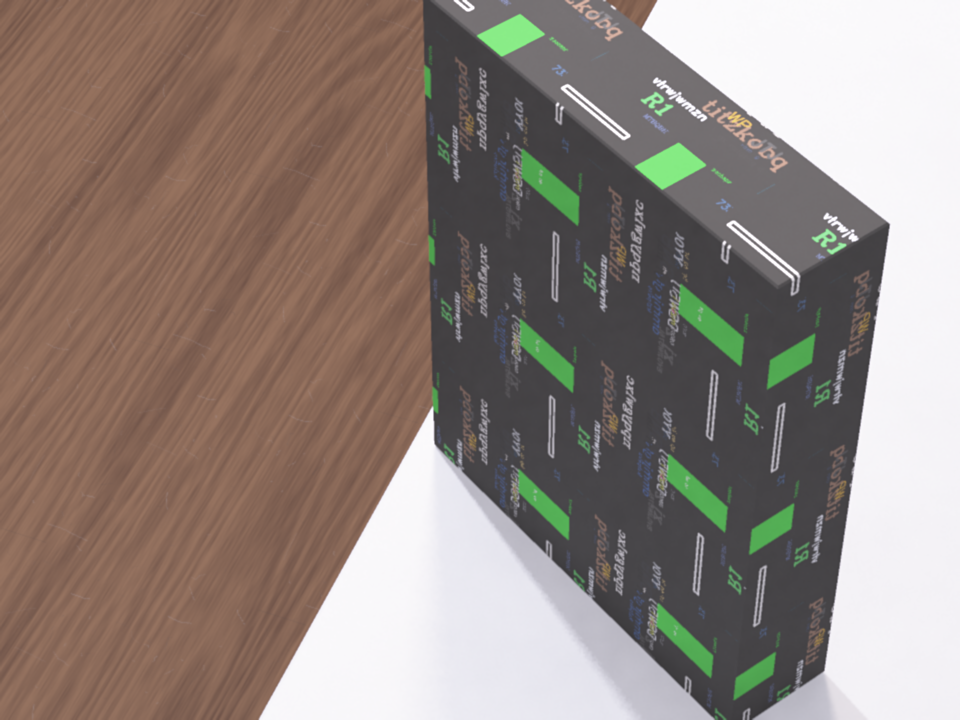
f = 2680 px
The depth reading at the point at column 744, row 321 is 0.961 metres.
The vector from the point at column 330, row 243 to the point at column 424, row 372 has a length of 0.198 metres.
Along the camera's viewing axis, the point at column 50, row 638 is 2.288 metres out.
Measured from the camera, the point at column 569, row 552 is 1.170 metres away.
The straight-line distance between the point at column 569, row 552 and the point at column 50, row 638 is 1.199 metres.
